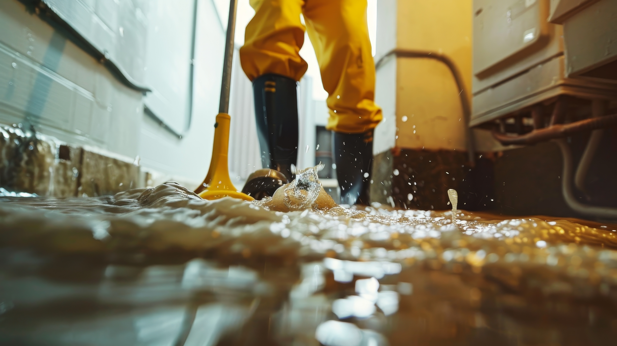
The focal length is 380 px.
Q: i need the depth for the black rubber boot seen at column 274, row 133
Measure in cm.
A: About 93.1cm.
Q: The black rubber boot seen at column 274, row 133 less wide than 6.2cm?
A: No
